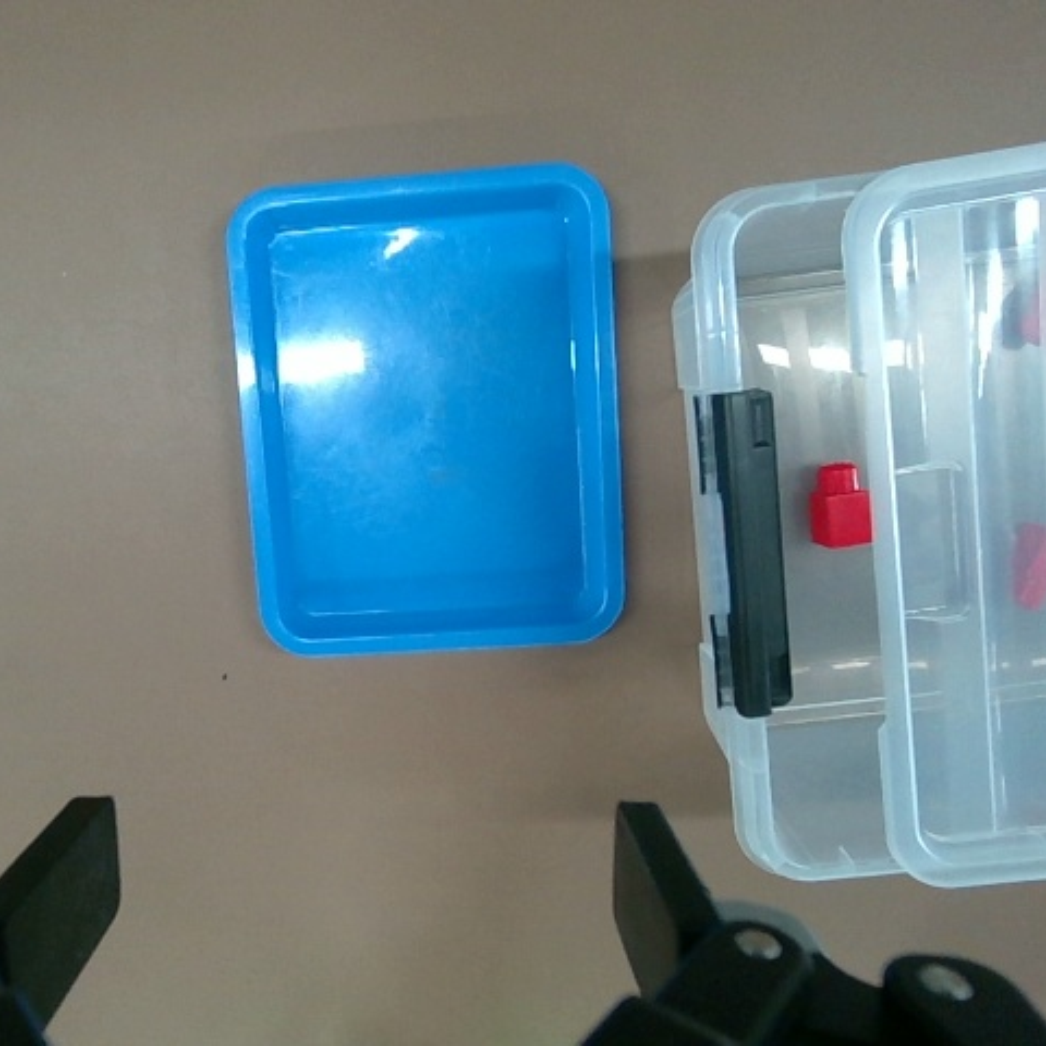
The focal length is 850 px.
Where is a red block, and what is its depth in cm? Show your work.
Pixel: (837, 504)
Endpoints: (841, 463), (841, 548)
Size in pixels = 548 - 463 = 85 px
Physical size: about 5.9 cm
Depth = focal length * physical size / size in pixels = 850 * 5.9 / 85 = 59.0 cm
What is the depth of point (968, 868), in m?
0.462
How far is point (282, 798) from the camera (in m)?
0.663
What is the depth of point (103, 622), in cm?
65.0
